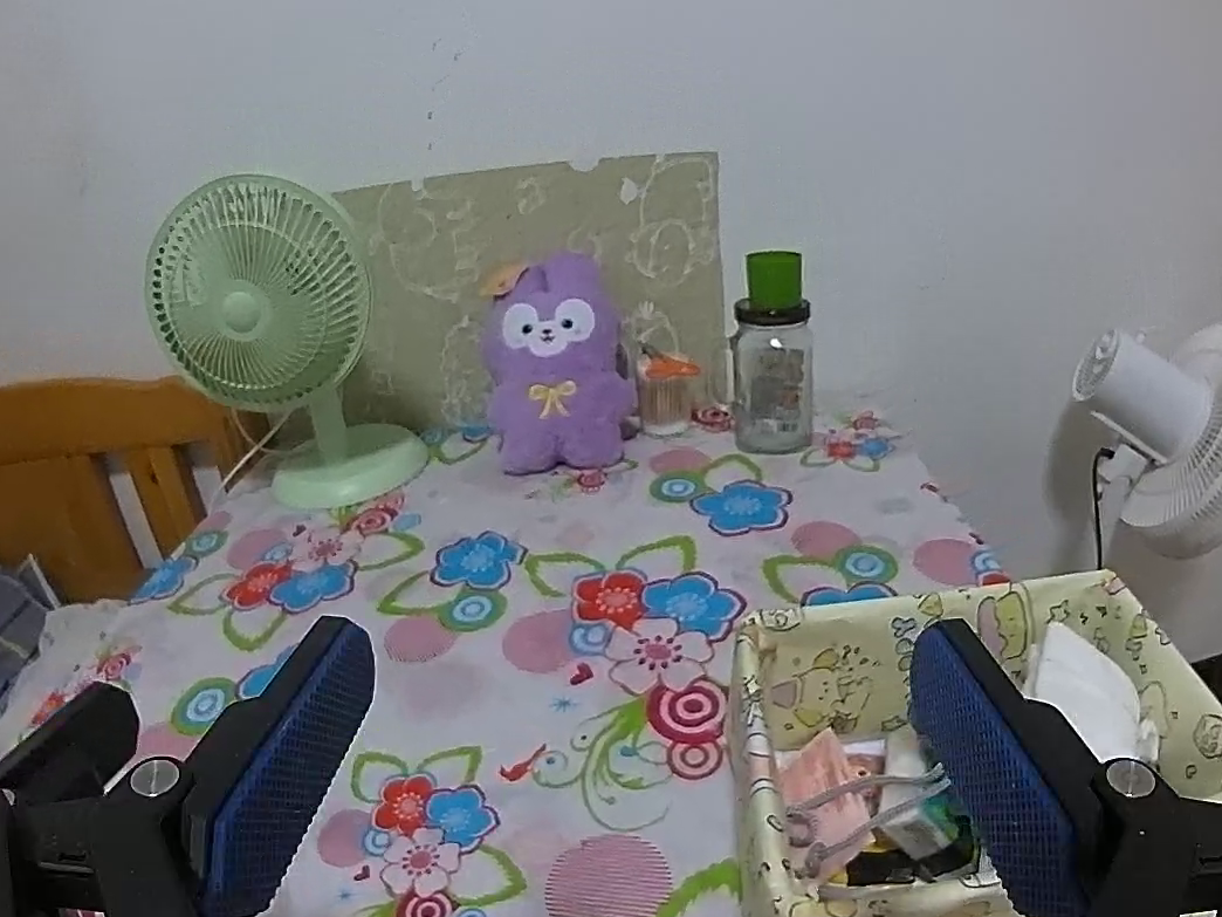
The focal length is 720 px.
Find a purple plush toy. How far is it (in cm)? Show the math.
Location: (551, 336)
Edge pixels: (487, 367), (616, 356)
Span in pixels = √((616 − 487)² + (367 − 356)²) = 129 px
True span ≈ 12.7 cm
Depth = focal length × true span / span in pixels = 720 × 12.7 / 129 = 70.9 cm
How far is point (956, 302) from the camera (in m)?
0.780
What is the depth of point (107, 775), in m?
0.108
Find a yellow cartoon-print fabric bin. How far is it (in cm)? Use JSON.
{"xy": [805, 669], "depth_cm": 31.4}
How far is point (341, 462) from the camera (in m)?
0.694
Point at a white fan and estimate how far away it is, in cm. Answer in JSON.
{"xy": [1202, 421], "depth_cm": 62.0}
